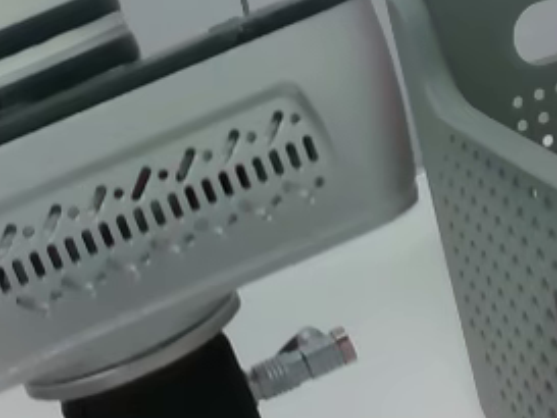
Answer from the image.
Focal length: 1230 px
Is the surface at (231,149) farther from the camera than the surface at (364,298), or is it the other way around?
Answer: The surface at (364,298)
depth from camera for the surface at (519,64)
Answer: ~508 millimeters
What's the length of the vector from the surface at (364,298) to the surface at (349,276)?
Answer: ~28 millimeters
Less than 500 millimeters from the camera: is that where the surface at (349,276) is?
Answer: No
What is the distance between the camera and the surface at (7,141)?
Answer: ~263 millimeters
